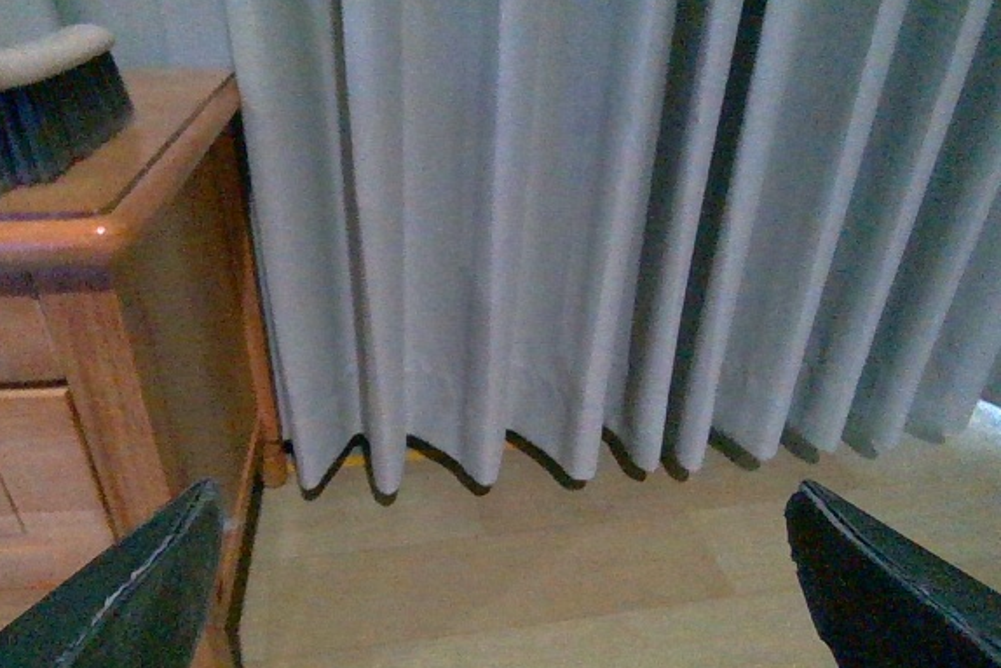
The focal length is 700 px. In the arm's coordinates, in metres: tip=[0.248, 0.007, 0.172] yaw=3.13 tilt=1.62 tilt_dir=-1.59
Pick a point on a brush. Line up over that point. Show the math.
Brush: at (42, 96)
Where the gripper would land: below the picture
Error right in the picture ~ -0.247 m
Error up in the picture ~ 0.360 m
Picture right, in the arm's axes = (cos(yaw), sin(yaw)) = (cos(3.13), sin(3.13)) = (-1.000, 0.012)
Picture up, in the arm's axes = (-sin(yaw), cos(yaw)) = (-0.012, -1.000)
Move = error right * picture right + error up * picture up = -0.247 * (-1.000, 0.012) + 0.360 * (-0.012, -1.000) = (0.243, -0.363) m
Goal = tip + move = (0.248, 0.007) + (0.243, -0.363) = (0.491, -0.356) m
Distance to move = sqrt(0.243**2 + (-0.363)**2) = 0.437 m
Lined up before moving (within 0.02 m)? 0.437 >= 0.02, so no
